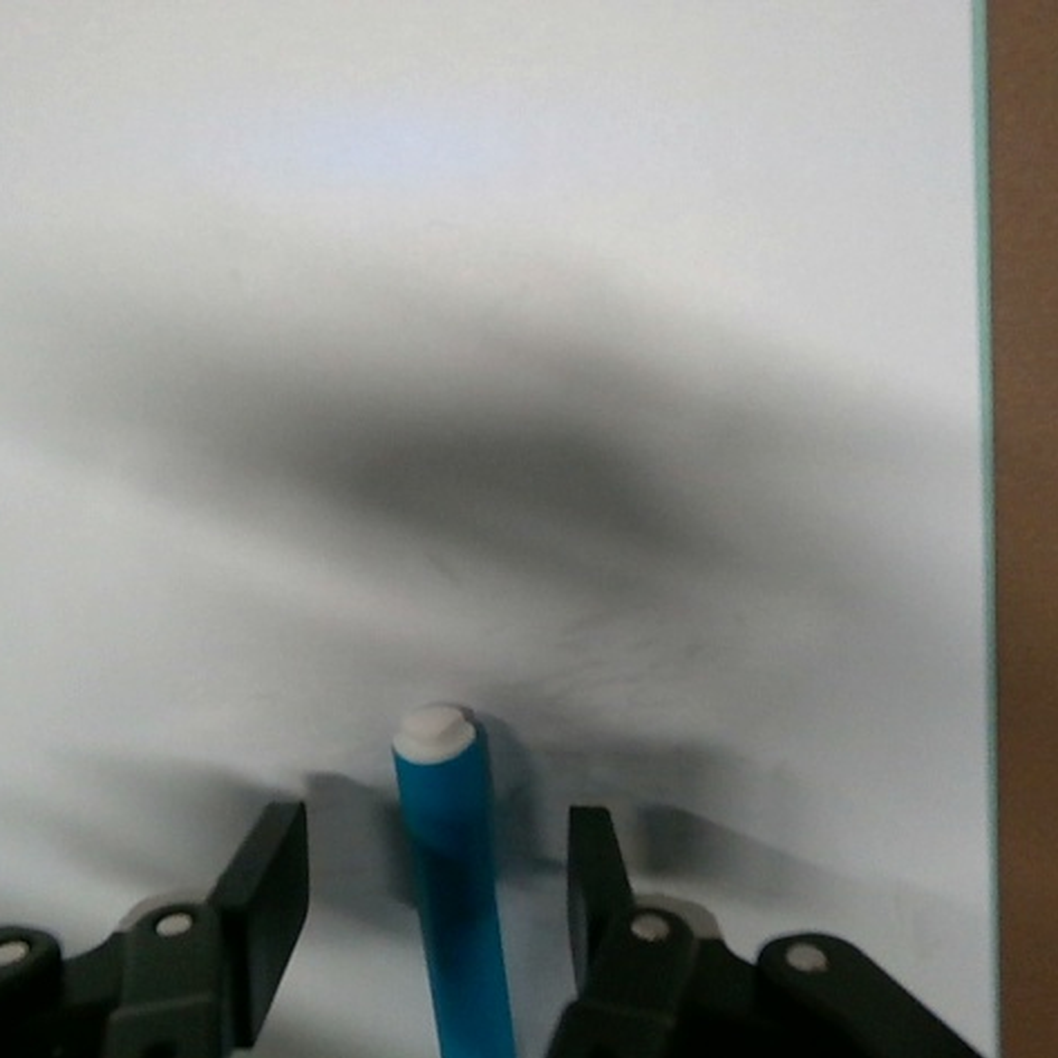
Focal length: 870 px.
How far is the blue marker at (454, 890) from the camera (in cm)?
16.5
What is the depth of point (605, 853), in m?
0.138
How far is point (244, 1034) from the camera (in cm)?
12.1
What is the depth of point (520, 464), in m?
0.156
